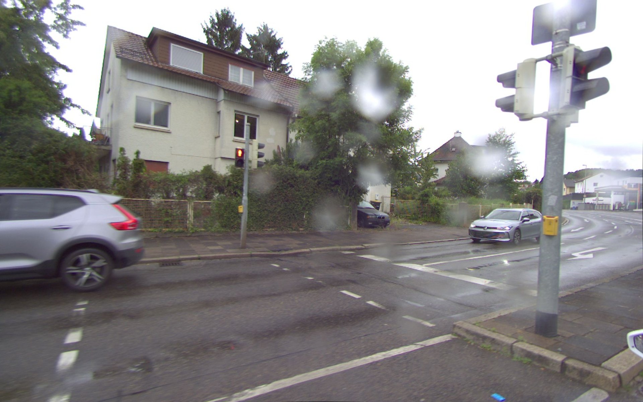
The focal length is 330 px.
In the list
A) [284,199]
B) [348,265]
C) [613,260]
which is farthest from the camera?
[348,265]

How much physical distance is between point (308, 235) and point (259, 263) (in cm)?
229

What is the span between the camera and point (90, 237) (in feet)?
17.8

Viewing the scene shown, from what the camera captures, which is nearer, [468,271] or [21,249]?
[21,249]

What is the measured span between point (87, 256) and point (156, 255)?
1.02 metres

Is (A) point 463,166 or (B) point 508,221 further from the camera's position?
(A) point 463,166

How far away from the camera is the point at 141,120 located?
15.9 meters

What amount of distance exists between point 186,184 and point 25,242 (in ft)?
23.4

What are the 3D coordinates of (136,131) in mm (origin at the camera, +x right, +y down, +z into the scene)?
(-8886, -3275, 15617)

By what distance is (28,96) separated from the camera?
400 inches

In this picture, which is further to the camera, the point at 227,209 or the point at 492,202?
the point at 492,202

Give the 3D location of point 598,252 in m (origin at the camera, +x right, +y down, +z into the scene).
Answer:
(8.86, 1.52, 10.63)

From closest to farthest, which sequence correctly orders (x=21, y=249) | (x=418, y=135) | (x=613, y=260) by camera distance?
(x=21, y=249) → (x=613, y=260) → (x=418, y=135)

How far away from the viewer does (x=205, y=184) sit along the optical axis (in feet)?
40.5

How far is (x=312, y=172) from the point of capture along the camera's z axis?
14464 mm

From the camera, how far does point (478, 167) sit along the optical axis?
3286cm

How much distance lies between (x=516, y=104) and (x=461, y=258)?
6192mm

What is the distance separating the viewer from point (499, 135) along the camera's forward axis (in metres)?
32.3

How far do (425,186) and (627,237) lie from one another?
34.6 feet

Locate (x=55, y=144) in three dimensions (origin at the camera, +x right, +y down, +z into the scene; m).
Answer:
(-8.34, -1.76, 10.24)

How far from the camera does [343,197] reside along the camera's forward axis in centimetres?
1503

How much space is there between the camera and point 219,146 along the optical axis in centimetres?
1735

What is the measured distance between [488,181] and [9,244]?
122ft
